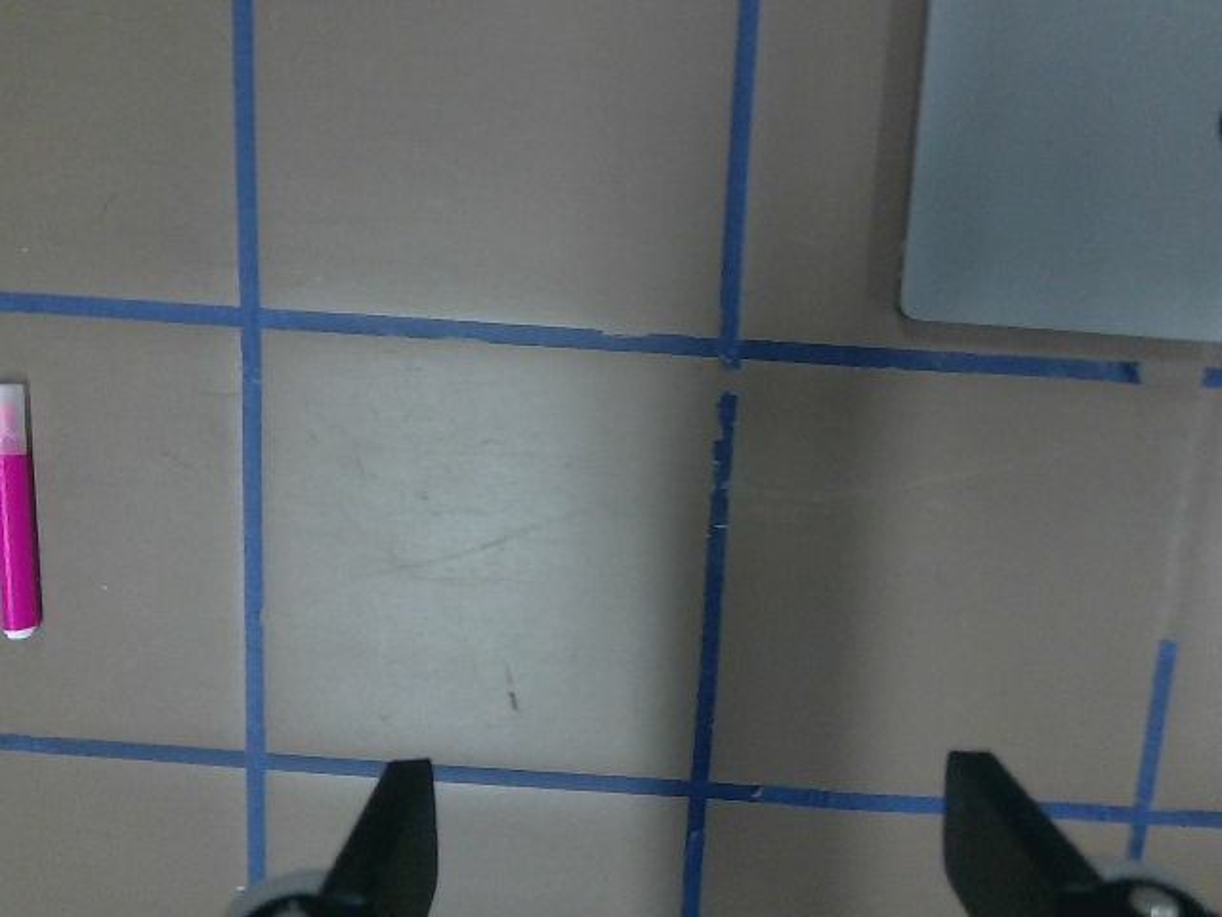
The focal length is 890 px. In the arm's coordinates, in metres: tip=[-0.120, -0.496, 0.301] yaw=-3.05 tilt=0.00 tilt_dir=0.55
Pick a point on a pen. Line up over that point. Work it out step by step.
Pen: at (16, 509)
Spot straight below the gripper: (646, 506)
Error right in the image ≈ -0.326 m
Error up in the image ≈ 0.005 m
Image right, in the arm's axes = (cos(yaw), sin(yaw)) = (cos(-3.05), sin(-3.05)) = (-0.996, -0.091)
Image up, in the arm's axes = (-sin(yaw), cos(yaw)) = (0.091, -0.996)
Move = error right · image right + error up · image up = -0.326 · (-0.996, -0.091) + 0.005 · (0.091, -0.996) = (0.325, 0.025) m
New position = tip + move = (-0.120, -0.496) + (0.325, 0.025) = (0.205, -0.471) m
Distance to move = √(0.325² + 0.025²) = 0.326 m
Lined up before the move (within 0.02 m)? 0.326 ≥ 0.02, so no
